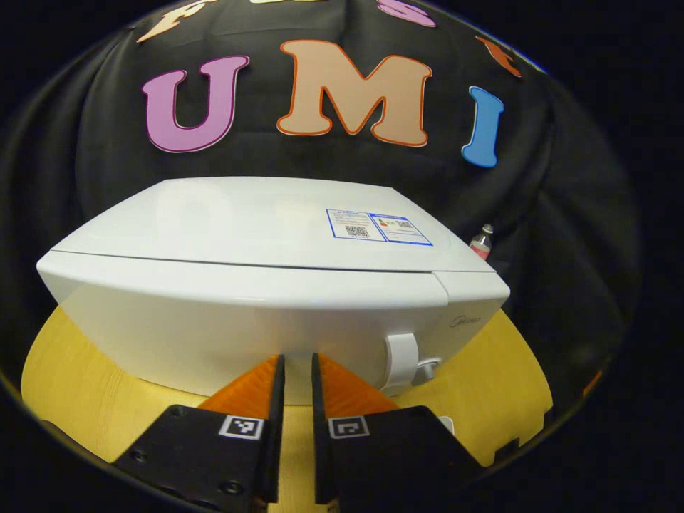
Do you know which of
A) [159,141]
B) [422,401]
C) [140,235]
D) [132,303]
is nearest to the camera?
[132,303]

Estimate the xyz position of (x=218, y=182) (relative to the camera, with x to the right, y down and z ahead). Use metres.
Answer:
(-0.149, -0.107, 0.239)

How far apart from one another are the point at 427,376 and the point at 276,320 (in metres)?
0.161

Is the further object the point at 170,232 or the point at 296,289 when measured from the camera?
the point at 170,232

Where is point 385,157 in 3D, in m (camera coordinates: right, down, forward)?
(0.109, -0.254, 0.469)

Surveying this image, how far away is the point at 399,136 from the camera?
1.439ft

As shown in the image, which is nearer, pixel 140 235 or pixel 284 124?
pixel 140 235

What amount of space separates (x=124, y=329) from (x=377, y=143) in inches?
21.44

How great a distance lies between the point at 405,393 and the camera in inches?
10.52

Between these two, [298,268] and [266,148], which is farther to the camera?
[266,148]

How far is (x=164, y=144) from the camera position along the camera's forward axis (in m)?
0.367

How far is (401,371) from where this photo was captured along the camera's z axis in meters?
0.118

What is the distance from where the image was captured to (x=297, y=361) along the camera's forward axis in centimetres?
12.9

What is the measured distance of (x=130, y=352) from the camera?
0.114m

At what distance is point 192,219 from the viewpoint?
143 mm

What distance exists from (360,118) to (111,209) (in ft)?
1.574

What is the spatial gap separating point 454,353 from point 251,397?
0.176 metres

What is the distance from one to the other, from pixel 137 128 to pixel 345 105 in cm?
53.7

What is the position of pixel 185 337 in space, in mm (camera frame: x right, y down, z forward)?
(-90, 55, 102)

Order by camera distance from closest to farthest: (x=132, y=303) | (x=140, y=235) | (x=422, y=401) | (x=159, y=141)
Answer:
(x=132, y=303)
(x=140, y=235)
(x=422, y=401)
(x=159, y=141)

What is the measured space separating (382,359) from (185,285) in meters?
0.136

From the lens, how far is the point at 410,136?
440 millimetres

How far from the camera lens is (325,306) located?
0.101 m
